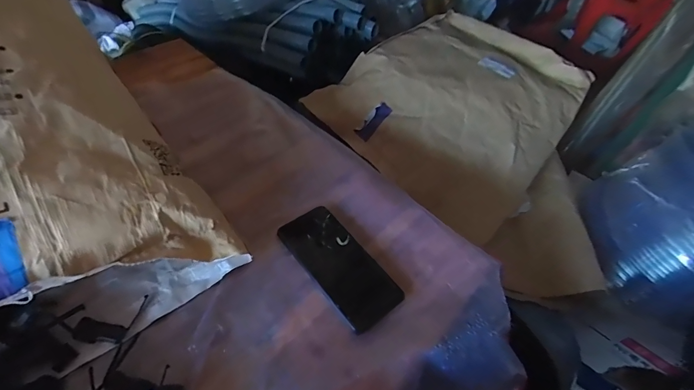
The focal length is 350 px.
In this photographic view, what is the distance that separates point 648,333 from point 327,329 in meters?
0.656

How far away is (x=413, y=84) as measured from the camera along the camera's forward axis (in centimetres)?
78.5

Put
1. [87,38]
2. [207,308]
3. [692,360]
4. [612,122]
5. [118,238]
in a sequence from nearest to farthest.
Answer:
1. [118,238]
2. [207,308]
3. [87,38]
4. [692,360]
5. [612,122]

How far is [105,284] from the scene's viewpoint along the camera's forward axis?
1.259ft

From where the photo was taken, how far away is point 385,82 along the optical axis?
2.546 ft

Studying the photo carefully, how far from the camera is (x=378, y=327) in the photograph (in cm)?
37.6

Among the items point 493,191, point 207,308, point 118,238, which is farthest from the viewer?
point 493,191

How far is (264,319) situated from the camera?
0.378 meters

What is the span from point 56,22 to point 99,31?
129.1 centimetres

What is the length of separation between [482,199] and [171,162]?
2.044 ft

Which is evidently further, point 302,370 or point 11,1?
point 11,1

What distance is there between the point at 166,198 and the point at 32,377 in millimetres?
192

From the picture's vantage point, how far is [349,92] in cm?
77.7

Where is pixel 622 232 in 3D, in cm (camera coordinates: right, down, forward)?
(50.5, 7.0, 64.6)

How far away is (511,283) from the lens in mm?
759

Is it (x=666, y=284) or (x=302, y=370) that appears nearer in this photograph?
(x=302, y=370)

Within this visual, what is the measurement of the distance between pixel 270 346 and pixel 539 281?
23.64 inches

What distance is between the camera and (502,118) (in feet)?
2.644

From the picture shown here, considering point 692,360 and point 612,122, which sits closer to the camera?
point 692,360

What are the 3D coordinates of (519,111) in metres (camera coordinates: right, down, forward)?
(0.402, -0.196, 0.821)

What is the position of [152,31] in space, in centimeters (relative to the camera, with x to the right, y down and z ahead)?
(-50.3, -42.2, 91.0)

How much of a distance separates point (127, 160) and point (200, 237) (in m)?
0.106

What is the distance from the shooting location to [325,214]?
1.534ft
